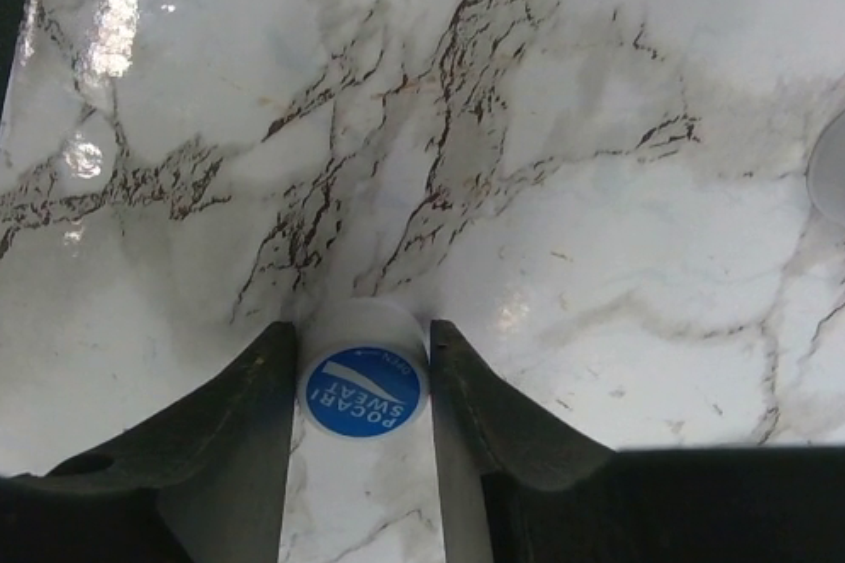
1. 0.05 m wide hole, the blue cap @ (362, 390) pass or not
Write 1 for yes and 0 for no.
1
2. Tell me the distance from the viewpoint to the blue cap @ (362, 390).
140 mm.
